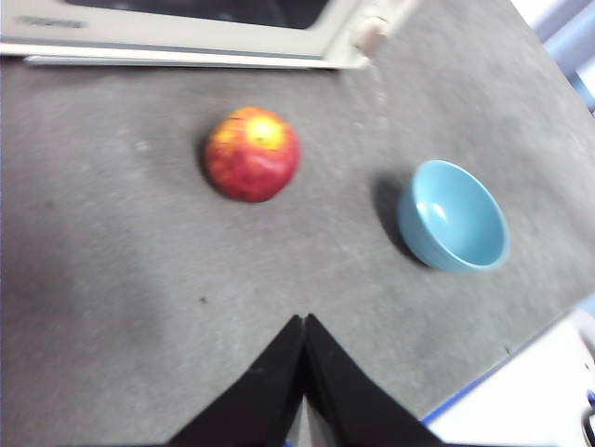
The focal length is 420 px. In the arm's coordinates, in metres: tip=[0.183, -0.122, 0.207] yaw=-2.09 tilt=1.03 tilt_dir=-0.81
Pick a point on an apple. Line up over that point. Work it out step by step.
Apple: pixel (253, 148)
Spot straight below the gripper: (174, 432)
Gap right in the picture ≈ 0.013 m
Gap up in the picture ≈ 0.186 m
Picture right, in the arm's axes = (cos(yaw), sin(yaw)) = (cos(-2.09), sin(-2.09)) = (-0.496, -0.868)
Picture up, in the arm's axes = (-sin(yaw), cos(yaw)) = (0.868, -0.496)
Move = gap right × picture right + gap up × picture up = 0.013 × (-0.496, -0.868) + 0.186 × (0.868, -0.496) = (0.155, -0.104) m
Target = tip + move = (0.183, -0.122) + (0.155, -0.104) = (0.338, -0.226) m
Distance to move = √(0.155² + (-0.104)²) = 0.187 m
Already lined up (within 0.02 m)? 0.187 ≥ 0.02, so no
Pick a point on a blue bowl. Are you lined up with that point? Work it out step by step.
Blue bowl: pixel (451, 221)
Spot straight below the gripper: (174, 432)
Gap right in the picture ≈ 0.268 m
Gap up in the picture ≈ 0.234 m
Picture right, in the arm's axes = (cos(yaw), sin(yaw)) = (cos(-2.09), sin(-2.09)) = (-0.496, -0.868)
Picture up, in the arm's axes = (-sin(yaw), cos(yaw)) = (0.868, -0.496)
Move = gap right × picture right + gap up × picture up = 0.268 × (-0.496, -0.868) + 0.234 × (0.868, -0.496) = (0.070, -0.349) m
Target = tip + move = (0.183, -0.122) + (0.070, -0.349) = (0.253, -0.471) m
Distance to move = √(0.070² + (-0.349)²) = 0.356 m
Lined up (within 0.02 m)? 0.356 ≥ 0.02, so no
